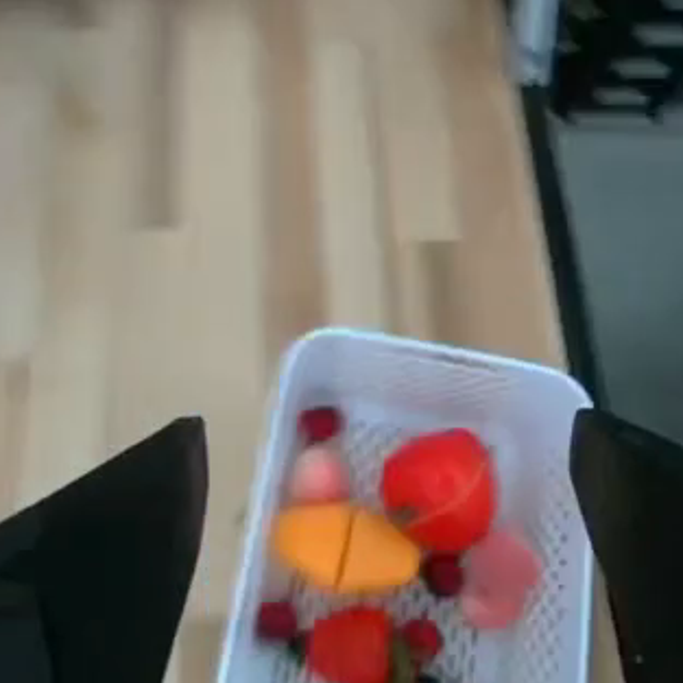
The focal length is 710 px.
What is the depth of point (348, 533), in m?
0.342
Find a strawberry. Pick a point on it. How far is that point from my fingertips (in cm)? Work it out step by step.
Where the fingertips would meet: pixel (386, 445), depth ≈ 11.0 cm
Strawberry: pixel (352, 642), depth ≈ 33.5 cm
Forward = object depth − fingertip depth = 33.5 − 11.0 = 22.5 cm
Right of the fingertips ≈ 0.5 cm
Down from the fingertips ≈ 13.4 cm
Total distance = √(forward² + right² + down²) = √(22.5² + 0.5² + 13.4²) = 26.2 cm
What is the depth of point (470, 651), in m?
0.354
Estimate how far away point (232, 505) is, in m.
0.383
